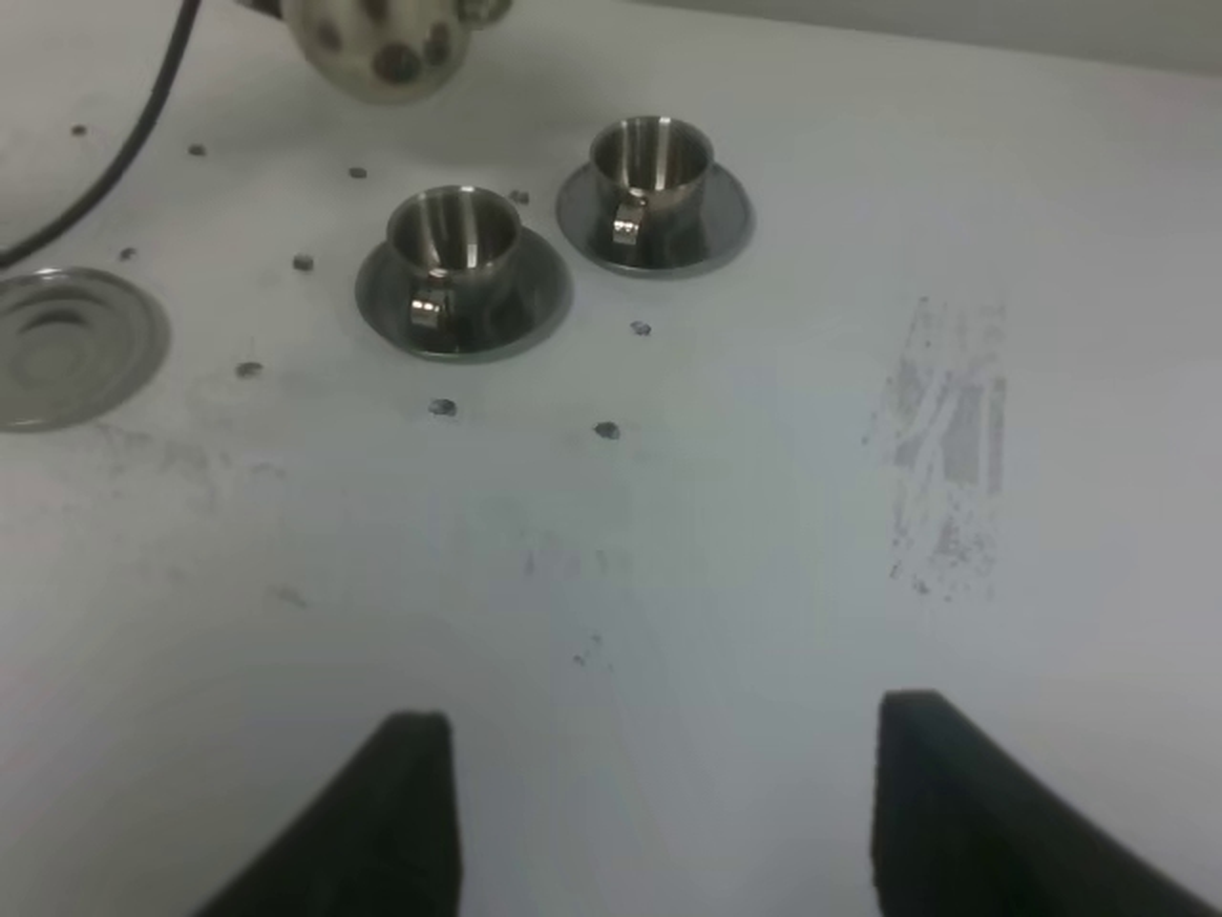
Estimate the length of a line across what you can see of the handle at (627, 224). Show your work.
Physical span ≈ 2.2 cm
Opposite edges: (622, 243), (635, 197)
Apparent span = √((635 − 622)² + (243 − 197)²) = 48 px
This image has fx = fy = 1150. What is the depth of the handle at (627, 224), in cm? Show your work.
Distance = focal length × physical span / apparent span = 1150 × 2.2 / 48 = 52.7 cm
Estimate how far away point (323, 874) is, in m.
0.09
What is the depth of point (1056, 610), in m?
0.42
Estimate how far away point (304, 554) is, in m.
0.43
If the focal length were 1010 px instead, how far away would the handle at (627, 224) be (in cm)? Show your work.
Distance = focal length × physical span / apparent span = 1010 × 2.2 / 48 = 46.3 cm
